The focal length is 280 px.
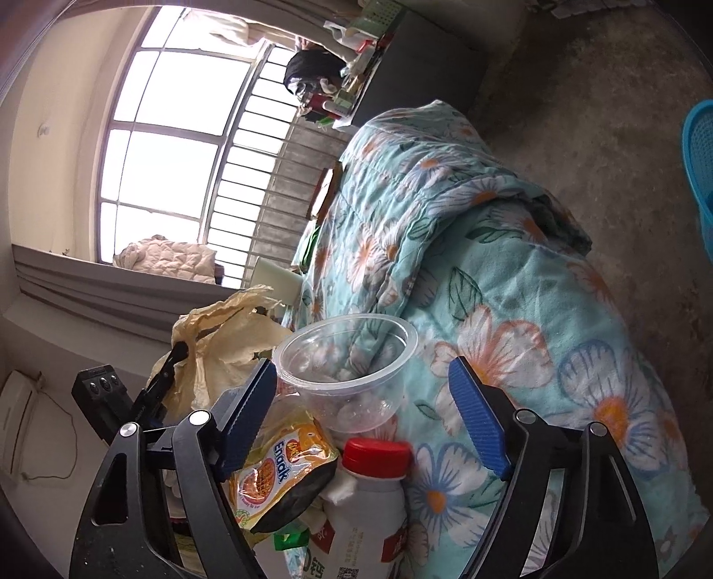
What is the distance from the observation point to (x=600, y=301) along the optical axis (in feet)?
0.302

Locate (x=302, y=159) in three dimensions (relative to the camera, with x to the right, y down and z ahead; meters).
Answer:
(-0.510, -1.103, 2.035)

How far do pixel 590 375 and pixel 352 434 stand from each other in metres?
0.139

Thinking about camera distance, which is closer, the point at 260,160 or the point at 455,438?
the point at 455,438

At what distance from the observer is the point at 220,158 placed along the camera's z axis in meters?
1.808

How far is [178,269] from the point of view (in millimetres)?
1713

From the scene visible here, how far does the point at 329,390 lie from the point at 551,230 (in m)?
0.202

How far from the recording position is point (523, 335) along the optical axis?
103 mm

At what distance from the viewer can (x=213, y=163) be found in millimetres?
1872

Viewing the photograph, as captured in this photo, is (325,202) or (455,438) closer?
(455,438)

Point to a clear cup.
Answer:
[347,356]

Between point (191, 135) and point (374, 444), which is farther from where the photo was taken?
point (191, 135)

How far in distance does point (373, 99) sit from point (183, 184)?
2040mm

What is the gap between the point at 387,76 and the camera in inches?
28.81

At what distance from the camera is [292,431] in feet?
0.579

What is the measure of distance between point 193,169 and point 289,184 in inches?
36.25

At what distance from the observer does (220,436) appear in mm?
68

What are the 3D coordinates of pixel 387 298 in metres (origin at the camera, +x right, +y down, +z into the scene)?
(0.016, 0.004, 0.191)
